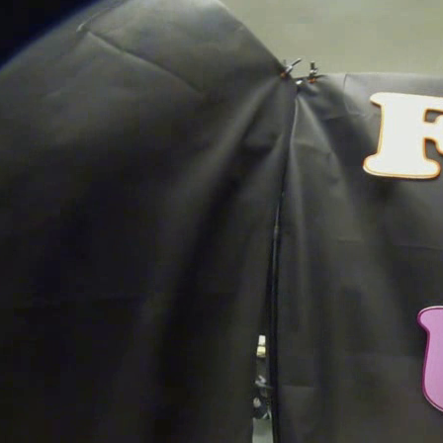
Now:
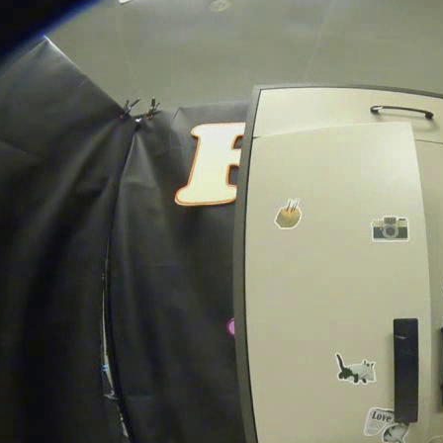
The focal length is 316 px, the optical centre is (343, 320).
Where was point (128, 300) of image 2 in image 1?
[300, 275]
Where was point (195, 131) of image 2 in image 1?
[375, 98]
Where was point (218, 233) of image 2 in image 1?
[414, 210]
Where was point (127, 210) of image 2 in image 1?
[300, 173]
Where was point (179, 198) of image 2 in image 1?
[367, 166]
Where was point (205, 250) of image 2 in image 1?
[395, 228]
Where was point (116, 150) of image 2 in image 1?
[282, 108]
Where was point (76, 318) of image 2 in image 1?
[235, 291]
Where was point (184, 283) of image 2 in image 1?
[372, 263]
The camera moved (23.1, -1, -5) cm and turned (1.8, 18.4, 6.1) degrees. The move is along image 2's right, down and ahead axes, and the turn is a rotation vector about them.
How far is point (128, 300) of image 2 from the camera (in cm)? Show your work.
In image 1: (300, 275)
Lens distortion: too large to triangulate
Estimated depth ≈ 66.7 cm
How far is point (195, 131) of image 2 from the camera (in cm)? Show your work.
In image 1: (375, 98)
Lens distortion: too large to triangulate
Estimated depth ≈ 67.6 cm
